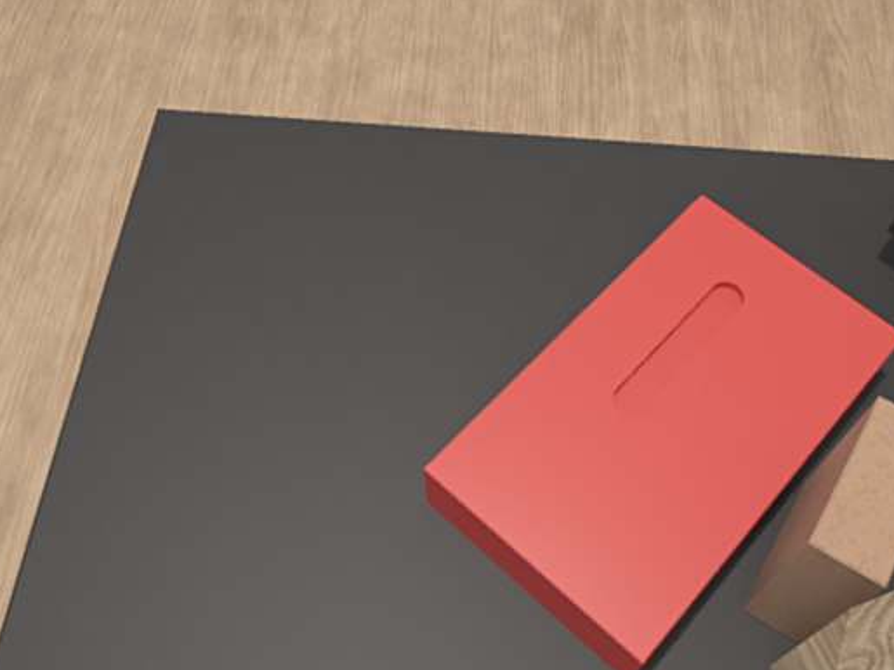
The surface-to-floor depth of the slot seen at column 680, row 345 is 4 millimetres.
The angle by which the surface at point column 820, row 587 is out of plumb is 0°.
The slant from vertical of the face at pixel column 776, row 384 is 90°.
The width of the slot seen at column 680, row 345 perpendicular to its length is 11 millimetres.
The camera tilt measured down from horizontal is 61°.
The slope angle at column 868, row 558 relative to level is 0°.
